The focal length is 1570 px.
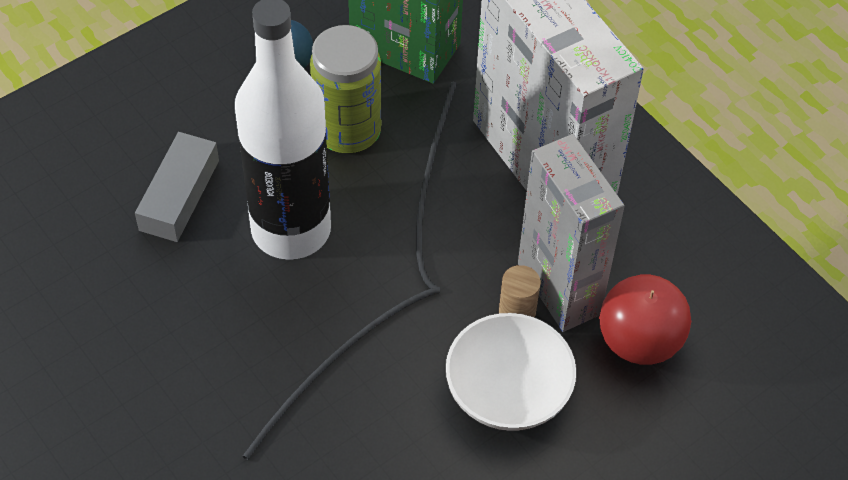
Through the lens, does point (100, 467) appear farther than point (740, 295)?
No

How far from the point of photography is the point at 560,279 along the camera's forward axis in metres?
1.38

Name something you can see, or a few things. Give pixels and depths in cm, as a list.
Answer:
- bottle (283,142): 132.0 cm
- box (554,83): 135.5 cm

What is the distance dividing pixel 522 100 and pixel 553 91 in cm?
7.2

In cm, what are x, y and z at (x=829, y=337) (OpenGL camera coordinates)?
(37.0, -8.9, -143.4)

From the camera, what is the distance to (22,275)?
145.5 centimetres

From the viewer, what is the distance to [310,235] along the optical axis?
4.750 feet

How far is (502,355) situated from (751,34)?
4.973ft

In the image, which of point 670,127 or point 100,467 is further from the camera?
point 670,127

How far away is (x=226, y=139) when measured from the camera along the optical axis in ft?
5.07

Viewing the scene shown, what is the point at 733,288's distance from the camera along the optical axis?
57.52 inches

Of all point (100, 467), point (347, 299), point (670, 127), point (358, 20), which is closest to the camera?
point (100, 467)

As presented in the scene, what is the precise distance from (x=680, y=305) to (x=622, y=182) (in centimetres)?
19.4

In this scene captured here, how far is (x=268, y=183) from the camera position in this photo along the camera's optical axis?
1.37m

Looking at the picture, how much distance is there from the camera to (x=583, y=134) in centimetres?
136.3

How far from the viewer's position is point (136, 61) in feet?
5.25

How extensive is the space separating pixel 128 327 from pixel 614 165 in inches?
18.39

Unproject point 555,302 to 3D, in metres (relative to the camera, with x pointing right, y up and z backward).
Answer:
(0.119, -0.056, -1.418)
